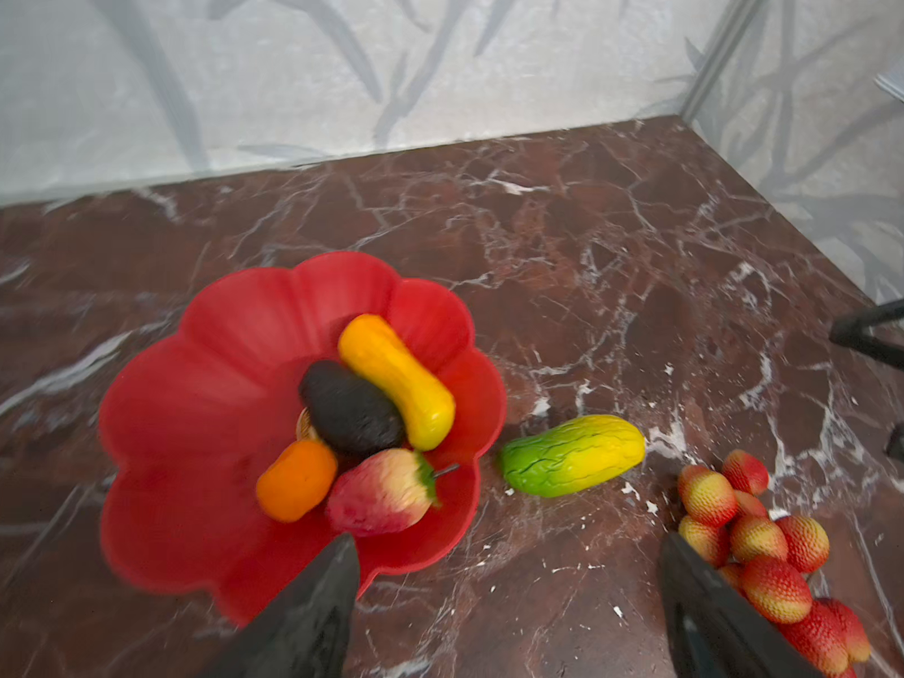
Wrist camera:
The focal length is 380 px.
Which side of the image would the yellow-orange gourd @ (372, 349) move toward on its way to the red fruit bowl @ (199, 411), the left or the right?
Left
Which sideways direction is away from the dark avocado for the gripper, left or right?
Right
